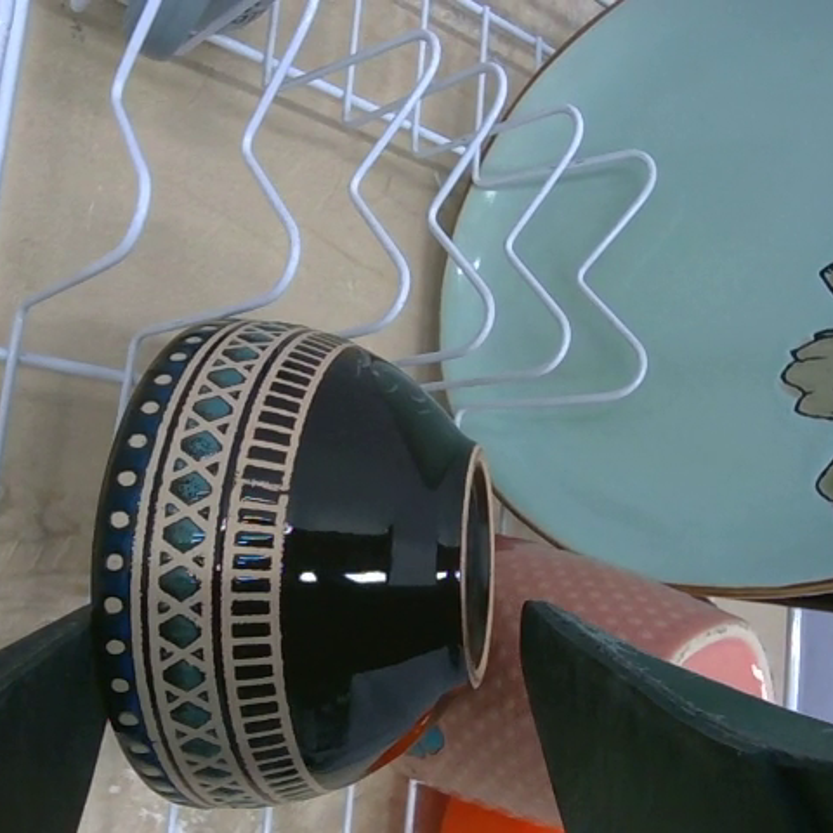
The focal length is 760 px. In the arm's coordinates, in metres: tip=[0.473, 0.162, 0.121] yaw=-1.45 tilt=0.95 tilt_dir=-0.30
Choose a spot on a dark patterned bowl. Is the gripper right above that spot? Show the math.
Dark patterned bowl: pixel (308, 504)
Going straight down, the gripper lands at: (315, 611)
Gap right in the image ~ -0.016 m
Gap up in the image ~ 0.021 m
Image right, in the arm's axes = (cos(yaw), sin(yaw)) = (cos(-1.45), sin(-1.45)) = (0.121, -0.993)
Image up, in the arm's axes = (-sin(yaw), cos(yaw)) = (0.993, 0.121)
Move = gap right * image right + gap up * image up = -0.016 * (0.121, -0.993) + 0.021 * (0.993, 0.121) = (0.019, 0.018) m
Target = tip + move = (0.473, 0.162) + (0.019, 0.018) = (0.492, 0.180) m
Distance to move = sqrt(0.019**2 + 0.018**2) = 0.026 m
Lined up (within 0.02 m)? 0.026 >= 0.02, so no
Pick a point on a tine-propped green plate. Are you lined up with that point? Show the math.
Tine-propped green plate: pixel (759, 191)
Going straight down, the gripper lands at: (315, 611)
Gap right in the image ~ 0.146 m
Gap up in the image ~ 0.112 m
Image right, in the arm's axes = (cos(yaw), sin(yaw)) = (cos(-1.45), sin(-1.45)) = (0.121, -0.993)
Image up, in the arm's axes = (-sin(yaw), cos(yaw)) = (0.993, 0.121)
Move = gap right * image right + gap up * image up = 0.146 * (0.121, -0.993) + 0.112 * (0.993, 0.121) = (0.129, -0.131) m
Target = tip + move = (0.473, 0.162) + (0.129, -0.131) = (0.602, 0.031) m
Distance to move = sqrt(0.129**2 + (-0.131)**2) = 0.184 m
Lined up (within 0.02 m)? 0.184 >= 0.02, so no
